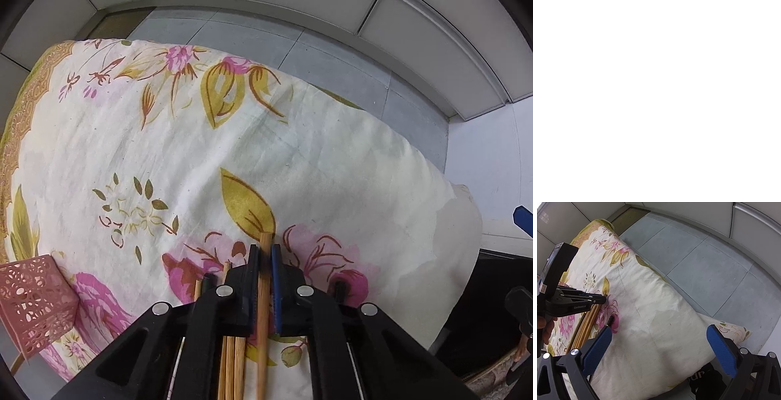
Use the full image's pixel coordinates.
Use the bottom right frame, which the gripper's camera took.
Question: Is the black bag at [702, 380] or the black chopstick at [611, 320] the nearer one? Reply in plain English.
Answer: The closer one is the black chopstick.

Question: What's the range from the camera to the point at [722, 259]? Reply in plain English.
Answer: About 50.1 centimeters from the camera.

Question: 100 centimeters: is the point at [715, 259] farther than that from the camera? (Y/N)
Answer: N

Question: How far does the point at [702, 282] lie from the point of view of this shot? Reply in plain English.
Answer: I'd say 51.0 centimeters.

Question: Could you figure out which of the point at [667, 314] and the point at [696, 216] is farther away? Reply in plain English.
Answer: The point at [696, 216] lies farther out.

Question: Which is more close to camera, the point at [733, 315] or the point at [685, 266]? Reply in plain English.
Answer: That's the point at [733, 315].

